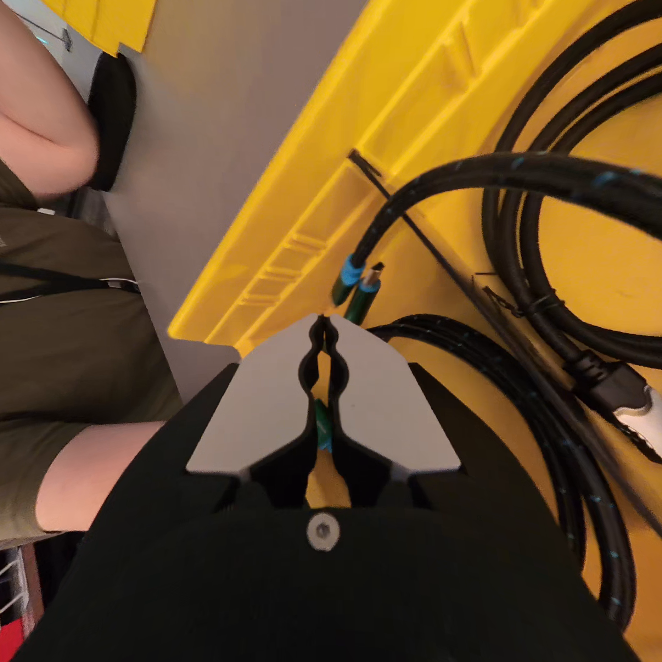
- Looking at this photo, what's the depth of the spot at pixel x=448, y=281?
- 16.7 centimeters.
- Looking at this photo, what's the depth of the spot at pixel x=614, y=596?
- 7.6 centimeters.
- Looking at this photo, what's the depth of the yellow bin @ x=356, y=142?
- 11.2 centimeters.
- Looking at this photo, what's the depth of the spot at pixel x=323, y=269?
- 17.2 centimeters.
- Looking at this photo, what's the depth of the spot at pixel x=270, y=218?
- 12.5 centimeters.
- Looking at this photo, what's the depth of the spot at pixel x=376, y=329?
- 14.9 centimeters.
